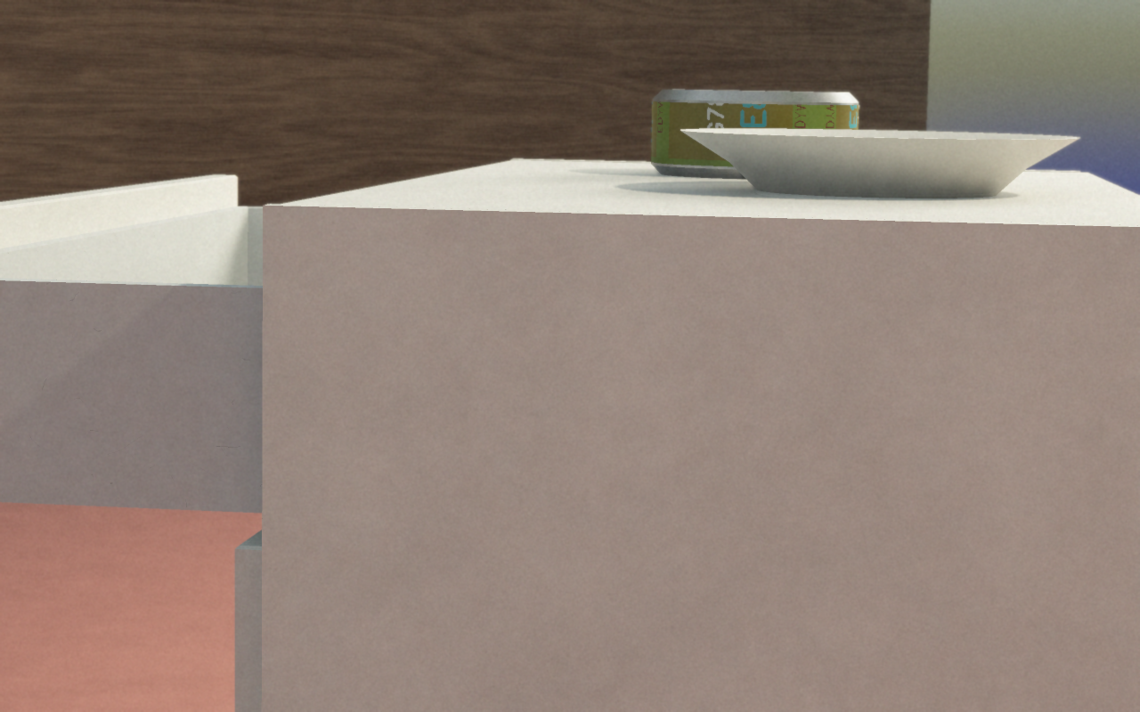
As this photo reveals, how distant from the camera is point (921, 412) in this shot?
0.663m

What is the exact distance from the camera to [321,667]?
69.5 centimetres

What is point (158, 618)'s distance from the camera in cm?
221.7

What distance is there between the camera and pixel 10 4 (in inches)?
168.99

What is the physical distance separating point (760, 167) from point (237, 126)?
396.9cm

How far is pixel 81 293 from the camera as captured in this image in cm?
70.7

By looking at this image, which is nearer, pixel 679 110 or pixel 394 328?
pixel 394 328

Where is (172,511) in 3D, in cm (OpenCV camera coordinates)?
(-46.5, 18.2, 276.6)

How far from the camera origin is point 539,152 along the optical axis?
5.340 metres

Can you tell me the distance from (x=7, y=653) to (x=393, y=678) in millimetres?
1460

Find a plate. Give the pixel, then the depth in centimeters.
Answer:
(878, 160), 78.8 centimeters

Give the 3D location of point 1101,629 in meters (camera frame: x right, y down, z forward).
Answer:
(0.149, 0.077, 0.663)

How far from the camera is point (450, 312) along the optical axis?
67.8 cm

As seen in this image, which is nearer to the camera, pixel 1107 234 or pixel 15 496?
pixel 1107 234

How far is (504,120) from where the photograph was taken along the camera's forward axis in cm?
524.9

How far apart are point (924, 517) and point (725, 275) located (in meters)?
0.088

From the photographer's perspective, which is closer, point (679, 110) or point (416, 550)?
point (416, 550)
